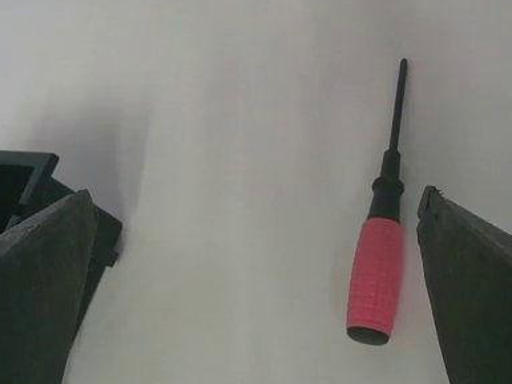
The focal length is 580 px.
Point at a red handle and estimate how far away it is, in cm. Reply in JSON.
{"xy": [375, 274], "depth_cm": 24.6}
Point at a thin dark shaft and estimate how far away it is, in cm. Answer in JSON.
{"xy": [399, 98], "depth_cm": 30.1}
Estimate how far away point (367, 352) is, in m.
0.25
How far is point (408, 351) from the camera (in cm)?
23.8
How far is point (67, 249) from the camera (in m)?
0.12
